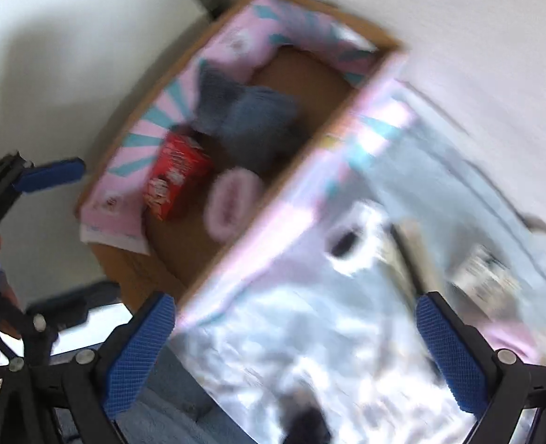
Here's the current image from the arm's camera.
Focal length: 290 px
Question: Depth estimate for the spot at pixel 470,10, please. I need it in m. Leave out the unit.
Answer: 0.094

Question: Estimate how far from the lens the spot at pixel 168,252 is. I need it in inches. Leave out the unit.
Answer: 12.6

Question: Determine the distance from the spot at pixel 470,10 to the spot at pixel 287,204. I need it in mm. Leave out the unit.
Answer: 178

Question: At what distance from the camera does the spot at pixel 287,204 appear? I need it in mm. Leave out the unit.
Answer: 208

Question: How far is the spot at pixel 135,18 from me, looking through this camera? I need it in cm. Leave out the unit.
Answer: 21.3

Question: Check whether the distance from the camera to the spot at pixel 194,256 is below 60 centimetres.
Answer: Yes

